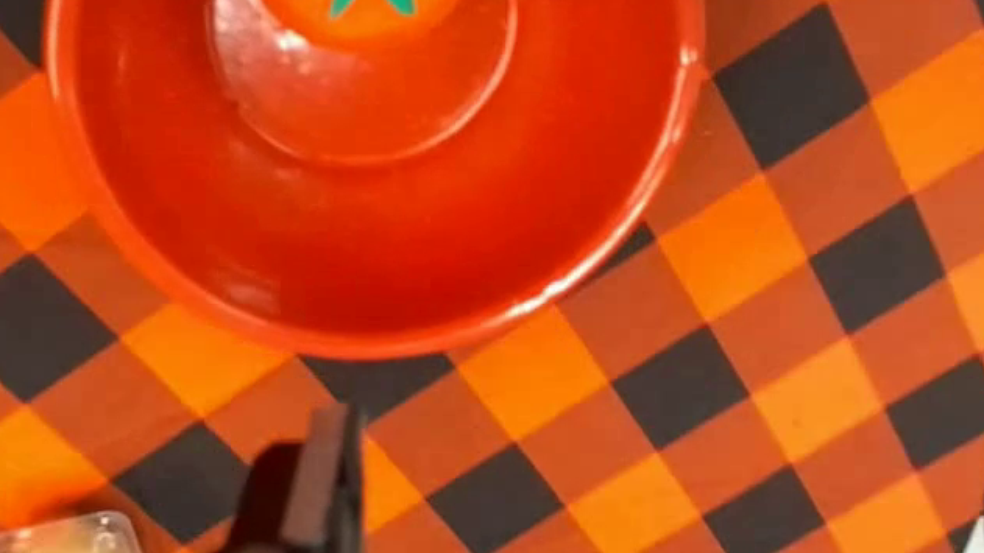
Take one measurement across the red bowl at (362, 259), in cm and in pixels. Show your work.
Real span ≈ 15.7 cm
Edges: (47, 56), (700, 56)
Span in pixels = 700 − 47 = 653 px
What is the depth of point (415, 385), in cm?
39.2
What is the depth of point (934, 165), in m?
0.37
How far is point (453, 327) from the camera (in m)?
0.32
